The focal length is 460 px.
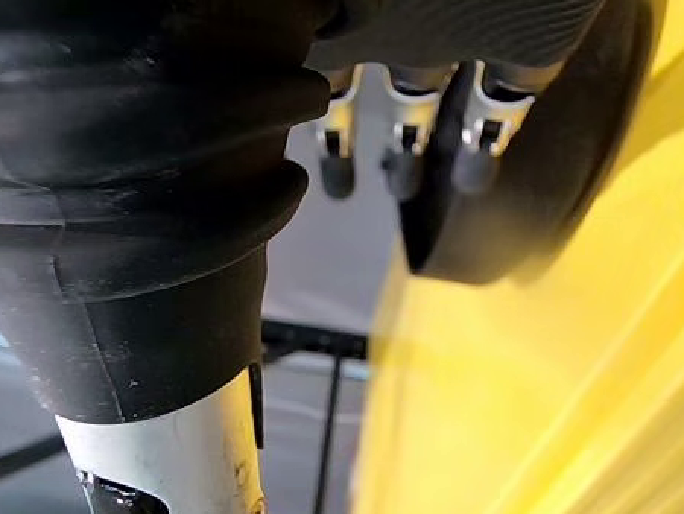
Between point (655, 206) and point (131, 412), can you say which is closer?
point (131, 412)

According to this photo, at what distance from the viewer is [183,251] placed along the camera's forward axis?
5.6 cm

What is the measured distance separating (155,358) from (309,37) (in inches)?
1.95

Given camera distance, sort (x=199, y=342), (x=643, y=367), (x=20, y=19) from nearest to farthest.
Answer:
(x=20, y=19) → (x=199, y=342) → (x=643, y=367)

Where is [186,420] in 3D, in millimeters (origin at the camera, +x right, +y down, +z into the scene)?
(-25, 27, 75)

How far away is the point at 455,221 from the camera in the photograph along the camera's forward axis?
7.61 inches

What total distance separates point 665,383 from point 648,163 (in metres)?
0.076

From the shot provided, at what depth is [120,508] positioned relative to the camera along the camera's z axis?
8.1cm

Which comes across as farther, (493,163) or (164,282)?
(493,163)

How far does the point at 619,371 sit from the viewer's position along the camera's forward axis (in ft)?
0.494

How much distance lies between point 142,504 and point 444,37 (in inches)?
3.84

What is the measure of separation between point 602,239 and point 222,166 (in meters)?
0.175

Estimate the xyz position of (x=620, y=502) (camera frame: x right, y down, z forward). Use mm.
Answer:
(97, 85, 160)

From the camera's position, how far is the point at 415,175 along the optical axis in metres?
0.181

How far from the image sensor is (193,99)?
0.151ft

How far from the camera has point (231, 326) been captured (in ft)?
0.238

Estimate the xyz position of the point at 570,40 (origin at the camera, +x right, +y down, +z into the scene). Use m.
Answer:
(0.042, -0.040, 0.084)

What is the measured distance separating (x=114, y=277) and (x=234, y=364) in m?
0.029

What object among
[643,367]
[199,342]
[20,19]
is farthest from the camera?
[643,367]

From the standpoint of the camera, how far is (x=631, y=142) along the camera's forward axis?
17.1cm

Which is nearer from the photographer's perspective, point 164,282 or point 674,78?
point 164,282

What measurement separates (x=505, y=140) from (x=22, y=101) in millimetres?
127

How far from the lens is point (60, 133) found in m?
0.043
